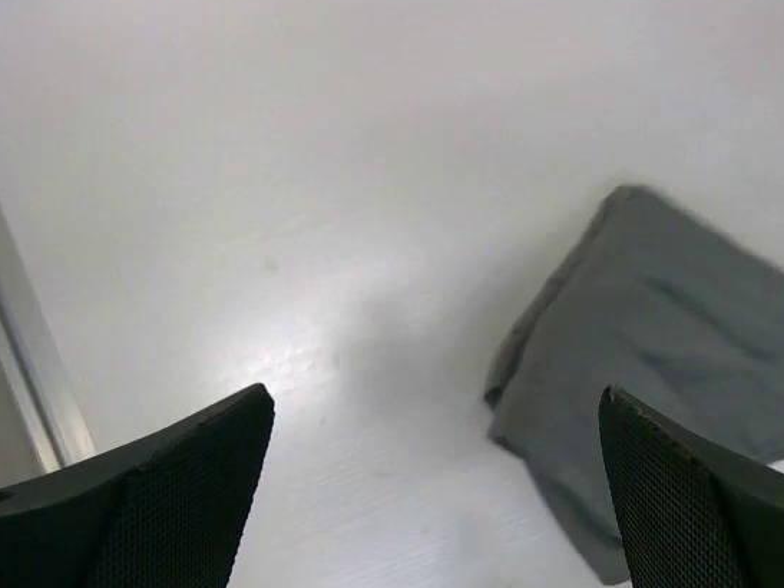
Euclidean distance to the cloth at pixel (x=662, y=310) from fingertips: 11.4 inches.
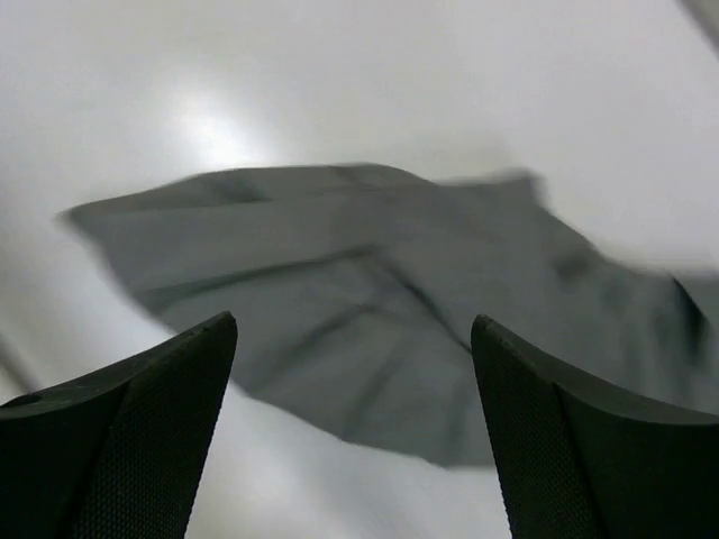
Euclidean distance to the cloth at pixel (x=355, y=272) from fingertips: 8.7 inches.
